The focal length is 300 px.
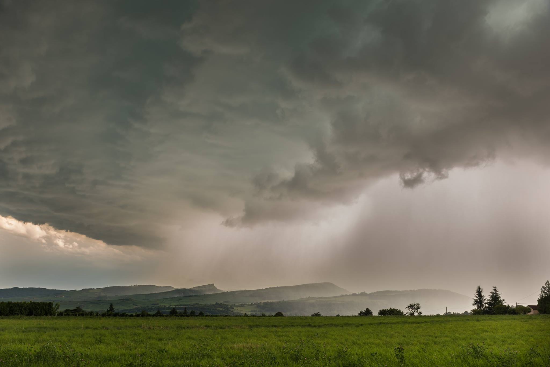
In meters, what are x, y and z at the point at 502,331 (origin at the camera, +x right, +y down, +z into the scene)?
(24.90, 16.18, 32.66)

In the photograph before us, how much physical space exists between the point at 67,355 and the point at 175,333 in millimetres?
16827

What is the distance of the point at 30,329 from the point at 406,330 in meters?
46.2

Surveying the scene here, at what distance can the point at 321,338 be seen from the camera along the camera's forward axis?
28.8m

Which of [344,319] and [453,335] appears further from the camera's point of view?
[344,319]

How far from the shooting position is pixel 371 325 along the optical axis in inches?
1924

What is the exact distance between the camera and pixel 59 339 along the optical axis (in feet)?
84.9

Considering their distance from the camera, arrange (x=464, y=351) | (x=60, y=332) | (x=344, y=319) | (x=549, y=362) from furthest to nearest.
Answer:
(x=344, y=319), (x=60, y=332), (x=464, y=351), (x=549, y=362)

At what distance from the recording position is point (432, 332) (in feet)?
112

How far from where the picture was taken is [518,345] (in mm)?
20953

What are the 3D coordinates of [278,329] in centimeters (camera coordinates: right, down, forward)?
(46, 1993, 4075)

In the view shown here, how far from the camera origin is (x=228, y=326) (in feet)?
155

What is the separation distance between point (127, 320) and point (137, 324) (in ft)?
45.6

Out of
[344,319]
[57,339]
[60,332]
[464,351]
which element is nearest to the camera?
[464,351]

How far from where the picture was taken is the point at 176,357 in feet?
57.2

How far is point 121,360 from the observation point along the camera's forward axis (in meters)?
16.9

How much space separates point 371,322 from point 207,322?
30.4 m

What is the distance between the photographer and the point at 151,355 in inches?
721

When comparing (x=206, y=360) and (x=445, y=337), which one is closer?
(x=206, y=360)

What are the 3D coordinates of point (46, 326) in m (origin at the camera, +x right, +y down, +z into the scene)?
(-30.54, 19.12, 39.81)

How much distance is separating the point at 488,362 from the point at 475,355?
75.3 inches

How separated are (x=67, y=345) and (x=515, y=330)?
42464 millimetres

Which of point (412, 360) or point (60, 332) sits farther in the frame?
point (60, 332)
